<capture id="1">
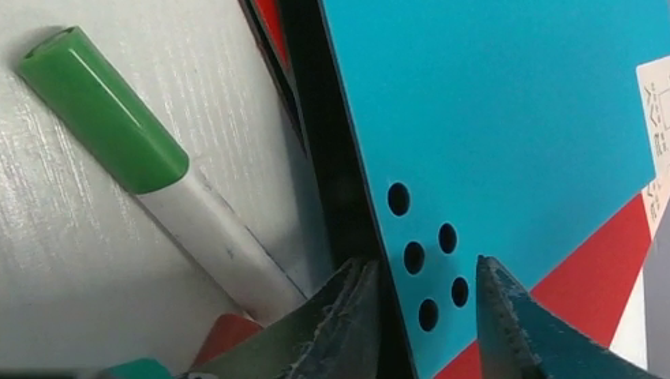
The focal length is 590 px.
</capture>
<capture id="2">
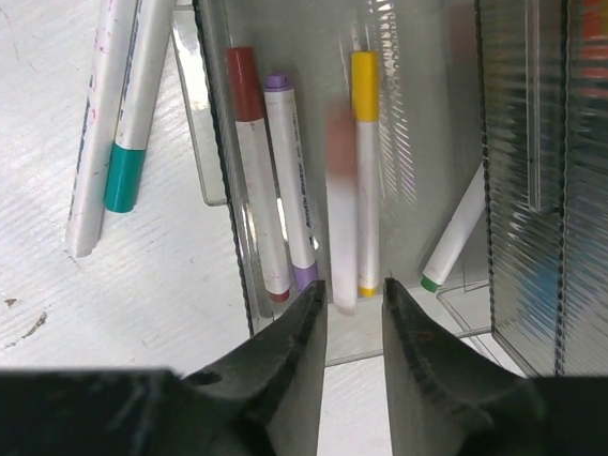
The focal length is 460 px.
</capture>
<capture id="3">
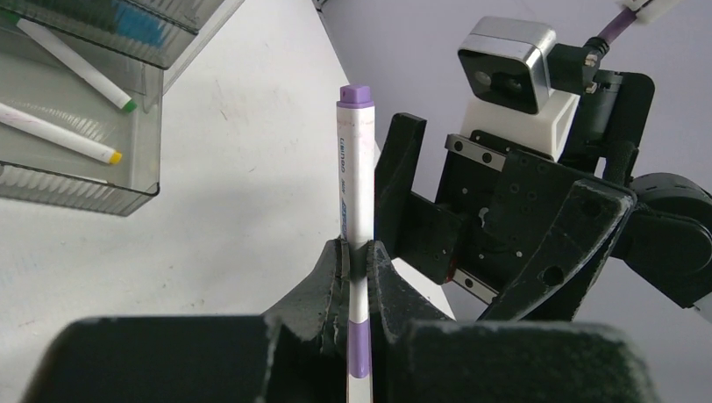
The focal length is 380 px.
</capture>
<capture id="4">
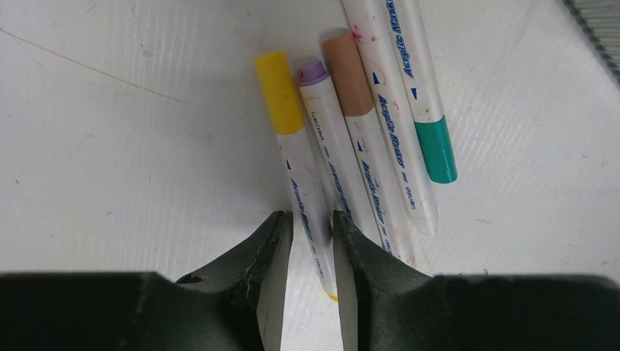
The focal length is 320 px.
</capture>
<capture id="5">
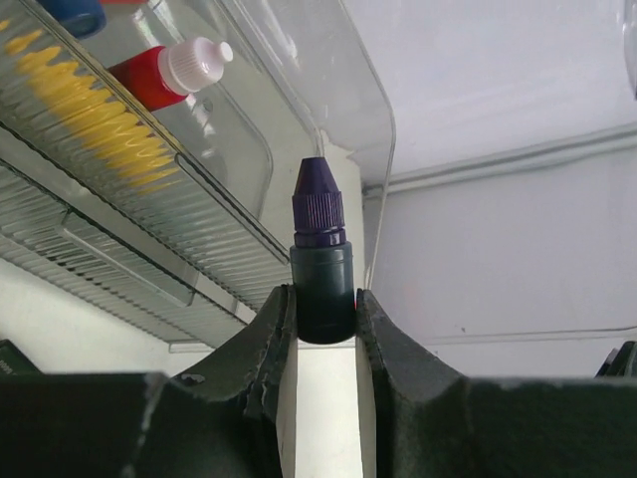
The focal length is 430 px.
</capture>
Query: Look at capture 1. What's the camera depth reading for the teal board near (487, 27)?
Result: The teal board near (487, 27) appears at a camera distance of 178 mm.
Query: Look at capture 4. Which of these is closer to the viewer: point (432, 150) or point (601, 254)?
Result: Depth-wise, of point (432, 150) and point (601, 254), the nearer is point (432, 150).
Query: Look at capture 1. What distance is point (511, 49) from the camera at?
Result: The distance between the lens and point (511, 49) is 187 mm.
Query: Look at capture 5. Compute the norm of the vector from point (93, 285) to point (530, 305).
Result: The distance of point (93, 285) from point (530, 305) is about 583 mm.
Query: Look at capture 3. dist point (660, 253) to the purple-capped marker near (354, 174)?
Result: Taking depth into account, point (660, 253) and the purple-capped marker near (354, 174) are 198 mm apart.
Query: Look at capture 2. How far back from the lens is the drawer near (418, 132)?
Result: From where the picture was taken, the drawer near (418, 132) is about 231 mm away.
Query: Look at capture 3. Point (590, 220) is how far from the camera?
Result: The distance from the camera to point (590, 220) is 158 mm.
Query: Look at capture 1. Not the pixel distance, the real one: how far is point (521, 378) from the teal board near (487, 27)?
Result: Taking depth into account, point (521, 378) and the teal board near (487, 27) are 130 mm apart.
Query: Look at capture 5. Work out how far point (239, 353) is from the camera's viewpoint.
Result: Relative to the camera, point (239, 353) sits at a depth of 88 mm.
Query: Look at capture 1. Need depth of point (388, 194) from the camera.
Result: Point (388, 194) has a depth from the camera of 144 mm.
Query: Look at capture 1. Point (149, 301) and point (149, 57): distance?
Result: A string stretched from point (149, 301) to point (149, 57) would measure 49 mm.
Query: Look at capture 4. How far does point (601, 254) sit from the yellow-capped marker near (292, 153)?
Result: The real-world distance between the yellow-capped marker near (292, 153) and point (601, 254) is approximately 187 mm.
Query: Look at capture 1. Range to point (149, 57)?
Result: Looking through the camera, point (149, 57) is about 125 mm away.
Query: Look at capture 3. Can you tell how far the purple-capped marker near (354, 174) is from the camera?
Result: Looking through the camera, the purple-capped marker near (354, 174) is about 135 mm away.
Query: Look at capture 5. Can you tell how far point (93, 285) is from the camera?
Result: Looking through the camera, point (93, 285) is about 244 mm away.
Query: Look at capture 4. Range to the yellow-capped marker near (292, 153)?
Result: The yellow-capped marker near (292, 153) has a depth from the camera of 131 mm.
